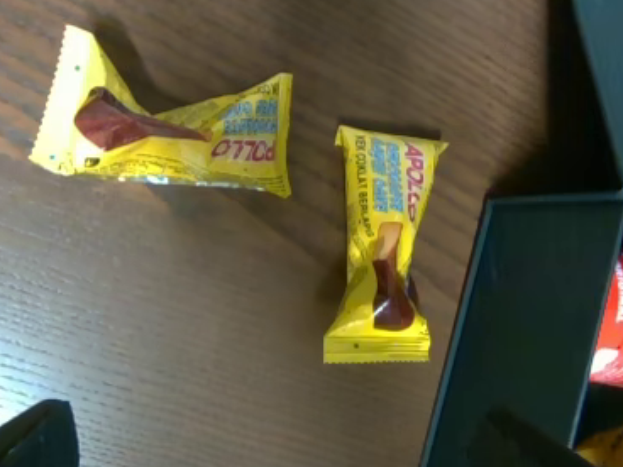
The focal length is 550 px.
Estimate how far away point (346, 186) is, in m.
0.265
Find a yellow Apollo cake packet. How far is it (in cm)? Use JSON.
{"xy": [210, 142], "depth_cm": 21.0}
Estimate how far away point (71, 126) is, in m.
0.200
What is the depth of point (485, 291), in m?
0.273
